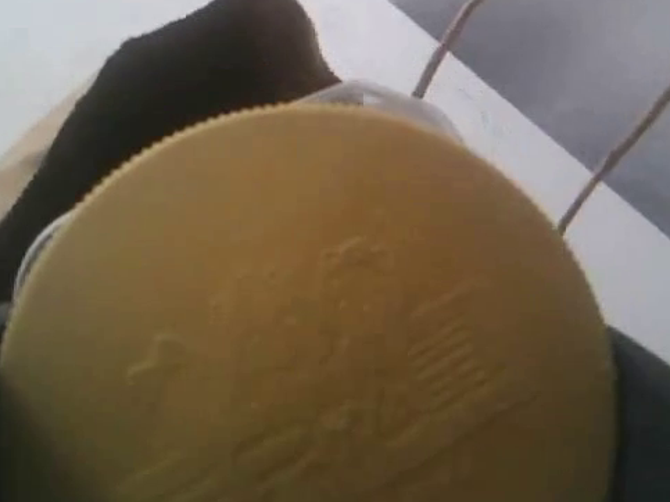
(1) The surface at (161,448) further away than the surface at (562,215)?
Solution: Nope
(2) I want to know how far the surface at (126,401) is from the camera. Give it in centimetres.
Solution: 8.0 cm.
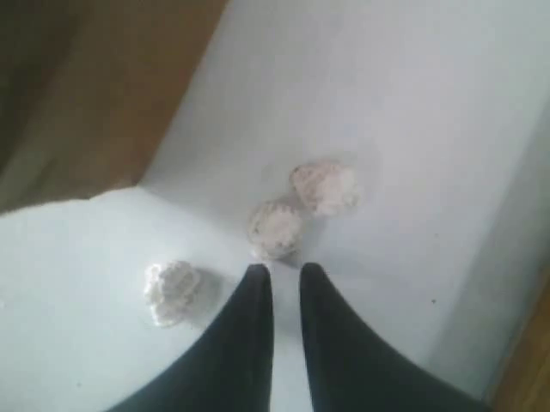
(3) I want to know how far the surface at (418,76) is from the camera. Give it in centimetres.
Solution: 13.3 cm.
